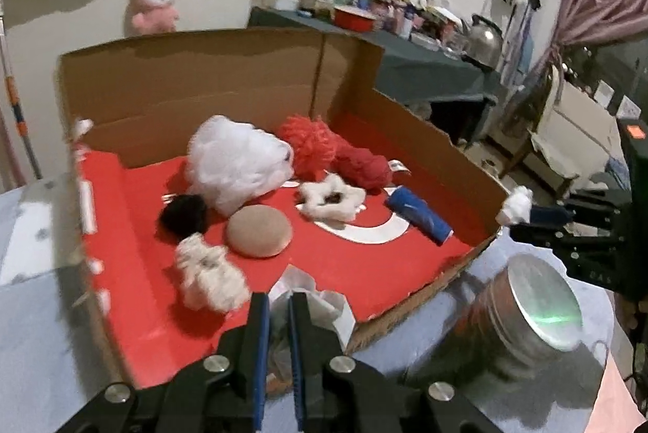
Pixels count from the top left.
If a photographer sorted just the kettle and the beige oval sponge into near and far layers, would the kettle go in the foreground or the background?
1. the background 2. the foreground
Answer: 1
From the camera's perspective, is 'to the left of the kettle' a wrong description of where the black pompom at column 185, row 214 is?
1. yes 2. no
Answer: 2
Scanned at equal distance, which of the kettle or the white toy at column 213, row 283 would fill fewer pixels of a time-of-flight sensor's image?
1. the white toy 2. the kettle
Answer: 1
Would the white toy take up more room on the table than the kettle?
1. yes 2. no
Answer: 2
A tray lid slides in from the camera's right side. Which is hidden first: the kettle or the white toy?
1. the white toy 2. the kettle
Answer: 2
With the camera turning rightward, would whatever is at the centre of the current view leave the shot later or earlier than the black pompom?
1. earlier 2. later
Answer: 2
